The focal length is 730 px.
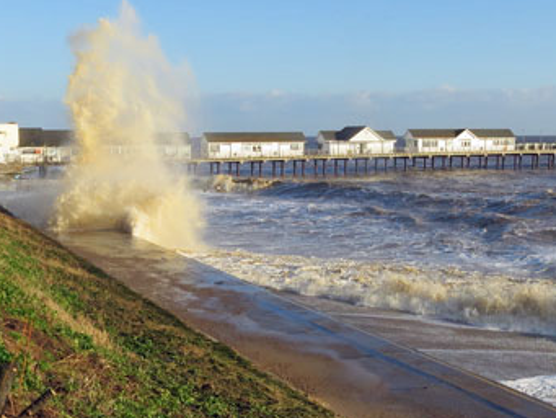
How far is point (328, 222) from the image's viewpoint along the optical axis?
3717 cm

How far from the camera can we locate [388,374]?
11.4 meters

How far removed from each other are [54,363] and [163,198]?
26143 mm

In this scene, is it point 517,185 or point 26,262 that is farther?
point 517,185

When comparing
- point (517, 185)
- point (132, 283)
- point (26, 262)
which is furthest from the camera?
point (517, 185)

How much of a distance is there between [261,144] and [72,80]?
45.4m

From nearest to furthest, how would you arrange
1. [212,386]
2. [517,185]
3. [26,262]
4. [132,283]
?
[212,386] < [26,262] < [132,283] < [517,185]

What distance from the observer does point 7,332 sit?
7671mm

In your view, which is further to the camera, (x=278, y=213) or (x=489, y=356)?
(x=278, y=213)

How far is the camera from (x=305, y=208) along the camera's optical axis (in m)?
46.0

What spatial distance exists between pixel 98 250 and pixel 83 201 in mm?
8294

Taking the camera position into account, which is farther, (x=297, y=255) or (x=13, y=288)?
(x=297, y=255)

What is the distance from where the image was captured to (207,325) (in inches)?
580

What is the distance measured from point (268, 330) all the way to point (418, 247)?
48.7ft

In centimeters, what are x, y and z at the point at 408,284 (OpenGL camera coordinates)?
(330, -192, -1835)

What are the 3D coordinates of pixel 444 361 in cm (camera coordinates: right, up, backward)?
(282, -259, -1225)

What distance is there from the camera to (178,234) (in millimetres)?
31366

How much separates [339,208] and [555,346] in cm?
3198

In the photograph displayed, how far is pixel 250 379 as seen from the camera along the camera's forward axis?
1007cm

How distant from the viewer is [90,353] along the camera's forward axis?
8.40 m

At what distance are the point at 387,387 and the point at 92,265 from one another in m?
12.0

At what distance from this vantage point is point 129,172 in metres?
35.2

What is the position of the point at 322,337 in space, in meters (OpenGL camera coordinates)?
(0.83, -2.41, -13.80)
